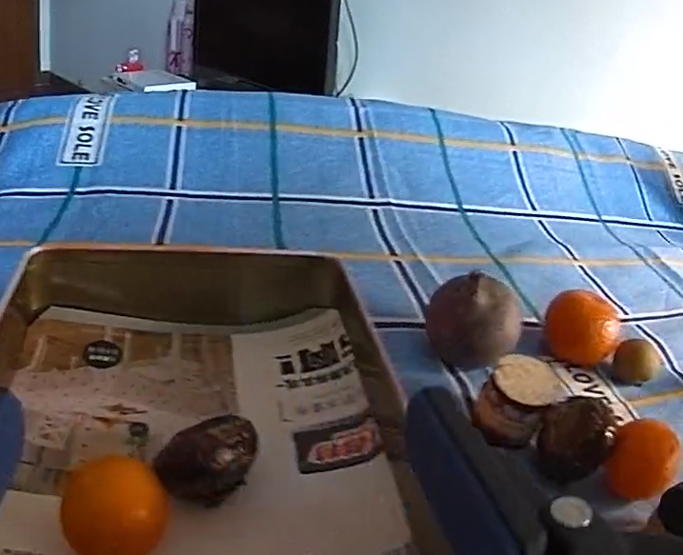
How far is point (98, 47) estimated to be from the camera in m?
3.166

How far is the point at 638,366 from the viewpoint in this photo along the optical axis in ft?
0.965

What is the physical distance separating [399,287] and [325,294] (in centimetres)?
8.5

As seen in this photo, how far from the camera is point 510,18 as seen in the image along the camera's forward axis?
4.556ft

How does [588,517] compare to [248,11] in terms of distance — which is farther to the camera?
[248,11]

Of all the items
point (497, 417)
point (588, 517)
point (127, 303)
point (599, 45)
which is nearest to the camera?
point (588, 517)

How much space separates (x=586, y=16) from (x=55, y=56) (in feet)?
12.683

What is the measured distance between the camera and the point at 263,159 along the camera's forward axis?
46.0 cm

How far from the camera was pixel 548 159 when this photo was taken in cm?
54.4

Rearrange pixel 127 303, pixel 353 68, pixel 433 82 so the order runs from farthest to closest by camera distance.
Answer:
pixel 353 68
pixel 433 82
pixel 127 303

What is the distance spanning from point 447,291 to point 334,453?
0.104m

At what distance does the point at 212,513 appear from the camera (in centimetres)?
19.1

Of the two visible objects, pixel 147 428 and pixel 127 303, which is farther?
pixel 127 303

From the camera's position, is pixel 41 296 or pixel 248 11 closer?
pixel 41 296

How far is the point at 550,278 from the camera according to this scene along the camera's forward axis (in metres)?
0.402

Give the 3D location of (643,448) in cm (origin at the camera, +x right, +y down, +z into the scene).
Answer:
(13.0, 7.1, 21.5)

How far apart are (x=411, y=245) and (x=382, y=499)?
0.236m

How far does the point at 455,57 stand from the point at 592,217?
1170mm

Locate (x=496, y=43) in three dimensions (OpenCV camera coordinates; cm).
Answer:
(44.2, -61.1, 144.5)

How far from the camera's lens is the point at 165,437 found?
220mm

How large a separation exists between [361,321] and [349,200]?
8.78 inches

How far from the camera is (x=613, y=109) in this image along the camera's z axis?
1.270 metres

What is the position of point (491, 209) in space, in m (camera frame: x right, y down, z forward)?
(0.130, -0.056, 0.488)
